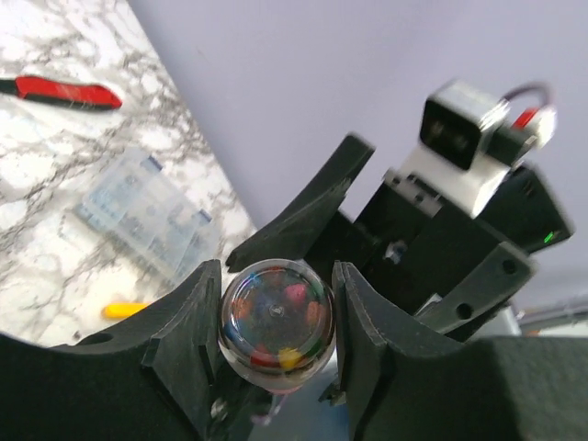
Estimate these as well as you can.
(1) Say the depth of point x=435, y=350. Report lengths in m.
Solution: approx. 0.065 m
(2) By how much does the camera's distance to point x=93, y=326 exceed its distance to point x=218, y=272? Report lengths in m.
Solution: approx. 0.296 m
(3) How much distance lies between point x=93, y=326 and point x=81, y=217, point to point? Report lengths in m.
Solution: approx. 0.140 m
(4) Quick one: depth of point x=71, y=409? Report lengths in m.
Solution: approx. 0.048 m
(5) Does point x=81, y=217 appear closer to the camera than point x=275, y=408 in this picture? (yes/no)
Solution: yes
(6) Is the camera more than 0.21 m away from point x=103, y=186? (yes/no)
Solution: yes
